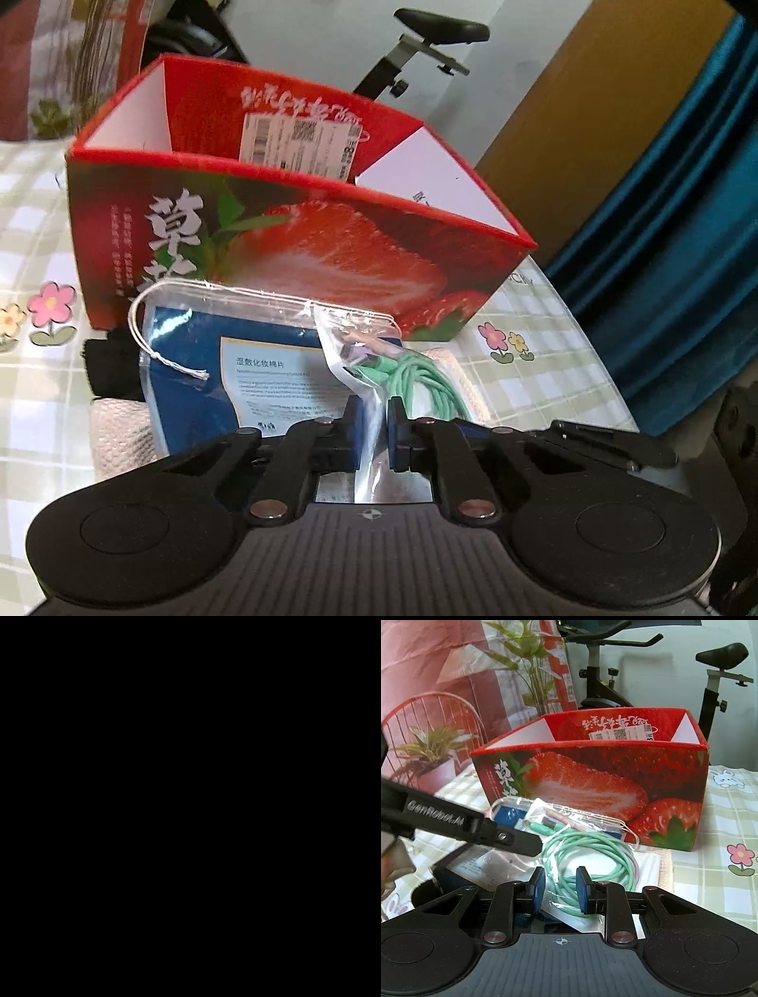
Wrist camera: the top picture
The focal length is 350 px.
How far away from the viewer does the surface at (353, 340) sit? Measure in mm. The depth is 176 mm.
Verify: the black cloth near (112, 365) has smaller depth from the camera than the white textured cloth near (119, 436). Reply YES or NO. NO
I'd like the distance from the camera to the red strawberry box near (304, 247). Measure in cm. About 18.8 cm from the camera.
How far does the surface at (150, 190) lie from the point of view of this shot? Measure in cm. The surface at (150, 190) sits about 13.0 cm away.
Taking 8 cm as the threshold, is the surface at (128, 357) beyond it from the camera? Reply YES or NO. YES
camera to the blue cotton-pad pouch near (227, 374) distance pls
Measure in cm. Around 17.4 cm.
